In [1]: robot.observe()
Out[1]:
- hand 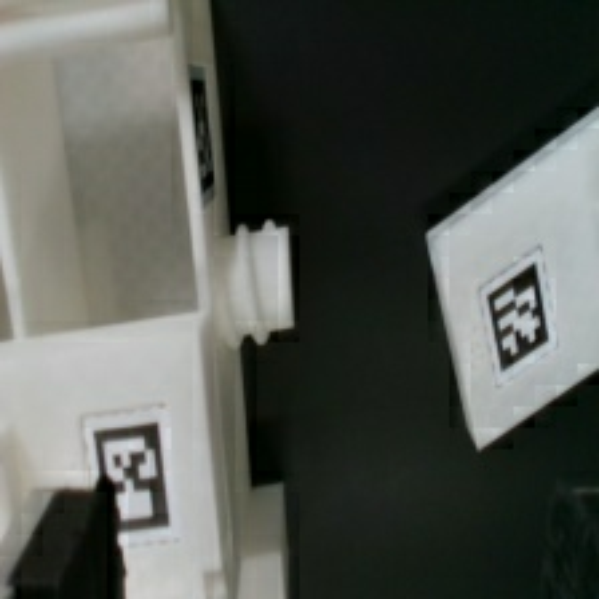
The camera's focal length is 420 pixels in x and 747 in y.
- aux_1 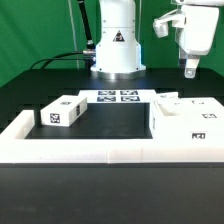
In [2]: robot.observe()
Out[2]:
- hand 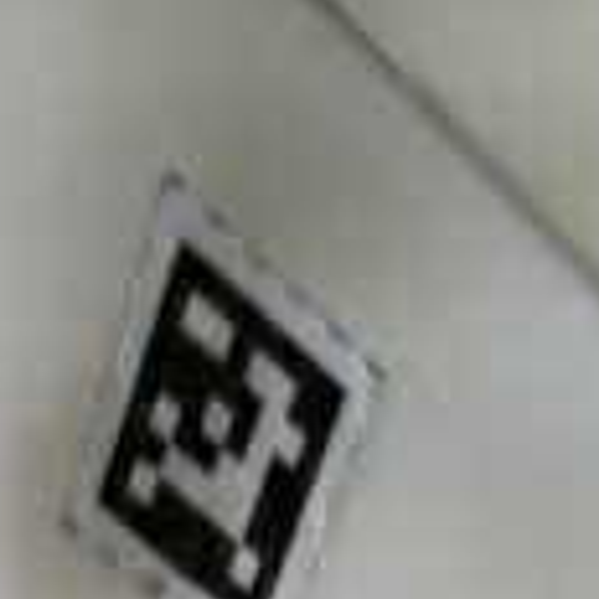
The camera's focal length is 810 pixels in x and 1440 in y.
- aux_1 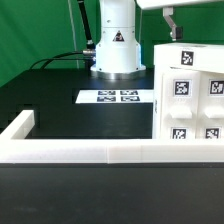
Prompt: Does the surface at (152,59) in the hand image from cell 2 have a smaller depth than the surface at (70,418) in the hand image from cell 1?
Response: yes

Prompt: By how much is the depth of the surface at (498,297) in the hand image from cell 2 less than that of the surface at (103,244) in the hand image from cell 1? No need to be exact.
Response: 90 mm

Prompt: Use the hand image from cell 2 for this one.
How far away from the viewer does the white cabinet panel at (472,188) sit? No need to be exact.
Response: 83 mm

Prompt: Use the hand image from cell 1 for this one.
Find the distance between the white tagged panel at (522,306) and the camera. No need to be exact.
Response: 167 mm

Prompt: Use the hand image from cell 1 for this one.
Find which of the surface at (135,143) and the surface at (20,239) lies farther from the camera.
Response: the surface at (135,143)

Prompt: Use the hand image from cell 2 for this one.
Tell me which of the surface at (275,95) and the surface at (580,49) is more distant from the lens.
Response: the surface at (580,49)

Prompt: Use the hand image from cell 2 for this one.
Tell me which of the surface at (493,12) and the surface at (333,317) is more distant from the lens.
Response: the surface at (493,12)

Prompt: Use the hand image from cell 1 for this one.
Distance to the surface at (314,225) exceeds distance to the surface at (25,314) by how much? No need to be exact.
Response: 37 mm

